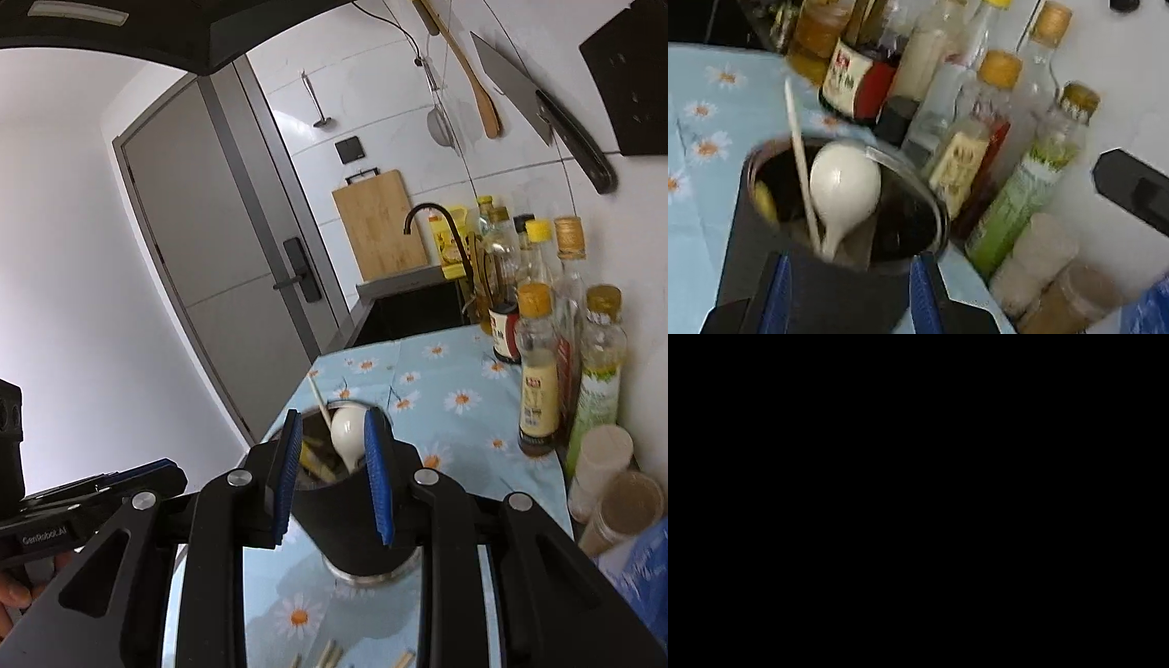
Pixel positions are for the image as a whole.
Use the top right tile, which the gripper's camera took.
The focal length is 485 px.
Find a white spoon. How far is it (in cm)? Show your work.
Pixel: (845, 184)
Edge pixels: (813, 202), (880, 188)
Size in the image = √((880 − 813)² + (202 − 188)²) = 68 px
Actual size ≈ 3.9 cm
Distance from the camera = focal length × actual size ÷ size in the image = 485 × 3.9 ÷ 68 = 27.8 cm
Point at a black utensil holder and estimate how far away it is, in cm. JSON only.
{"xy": [832, 297], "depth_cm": 20.0}
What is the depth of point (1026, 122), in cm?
42.5
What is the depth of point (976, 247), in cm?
45.9
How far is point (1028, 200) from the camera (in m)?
0.416
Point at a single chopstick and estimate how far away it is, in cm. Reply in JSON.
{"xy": [803, 165], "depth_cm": 25.9}
